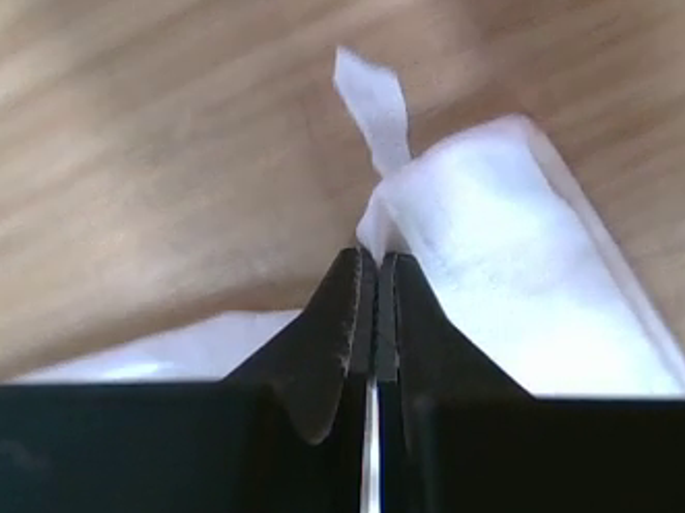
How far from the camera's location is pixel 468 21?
133 mm

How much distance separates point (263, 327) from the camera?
160mm

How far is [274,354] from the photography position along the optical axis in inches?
3.79

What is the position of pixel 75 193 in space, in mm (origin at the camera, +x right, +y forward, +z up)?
(-49, 153, 12)

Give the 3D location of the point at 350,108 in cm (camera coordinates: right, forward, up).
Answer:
(0.2, 14.1, 2.6)

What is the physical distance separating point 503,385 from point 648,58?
0.245ft

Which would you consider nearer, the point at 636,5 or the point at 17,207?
the point at 636,5

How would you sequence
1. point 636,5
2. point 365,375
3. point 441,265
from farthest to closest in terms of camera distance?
point 441,265 > point 636,5 > point 365,375

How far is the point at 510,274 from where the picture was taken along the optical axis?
0.491 ft

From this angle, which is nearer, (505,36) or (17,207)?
(505,36)

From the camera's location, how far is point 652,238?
0.146 m

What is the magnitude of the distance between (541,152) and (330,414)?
0.081 meters

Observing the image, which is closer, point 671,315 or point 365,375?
point 365,375

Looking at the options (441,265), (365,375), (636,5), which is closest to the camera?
(365,375)

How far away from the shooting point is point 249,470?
0.036 meters

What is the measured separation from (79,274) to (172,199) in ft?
0.082

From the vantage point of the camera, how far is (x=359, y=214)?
150mm

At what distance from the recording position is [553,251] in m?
0.147

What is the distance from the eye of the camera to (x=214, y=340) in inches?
6.40

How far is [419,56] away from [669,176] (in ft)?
0.164

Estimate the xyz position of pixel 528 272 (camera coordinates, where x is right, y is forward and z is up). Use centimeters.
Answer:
(3.4, 14.9, -0.3)

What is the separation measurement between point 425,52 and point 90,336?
8.6cm

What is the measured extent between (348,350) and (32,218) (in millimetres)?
85
